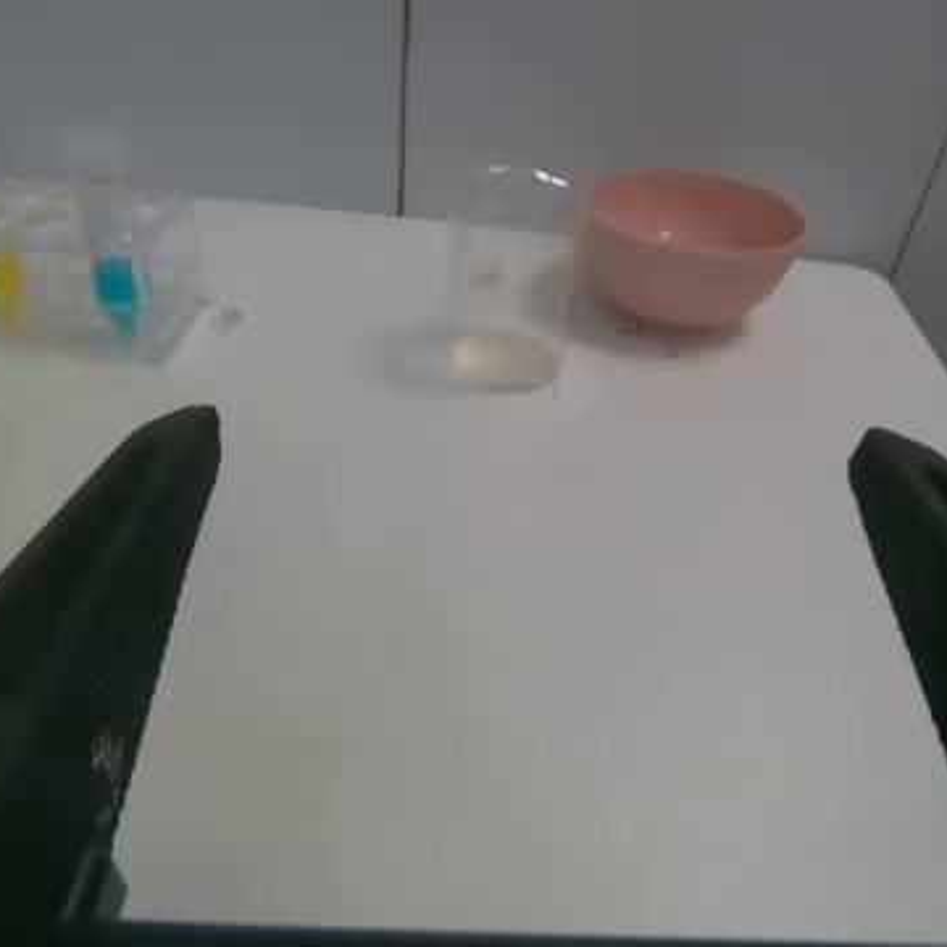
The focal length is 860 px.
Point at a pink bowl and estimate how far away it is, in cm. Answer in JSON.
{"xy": [653, 209], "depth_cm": 60.9}
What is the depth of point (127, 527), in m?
0.09
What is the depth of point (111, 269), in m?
0.47
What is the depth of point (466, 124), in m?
0.64
